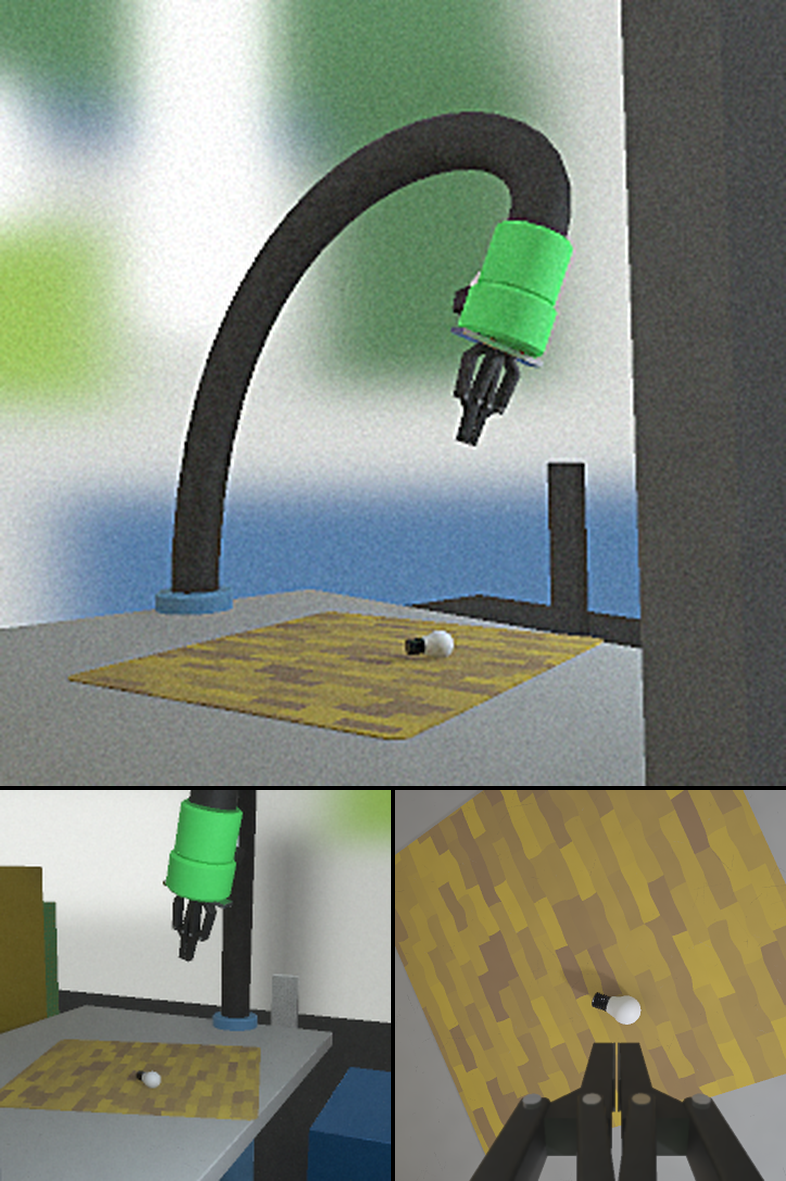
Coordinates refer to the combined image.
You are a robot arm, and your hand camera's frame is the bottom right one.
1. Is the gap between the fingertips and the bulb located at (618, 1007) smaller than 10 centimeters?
No
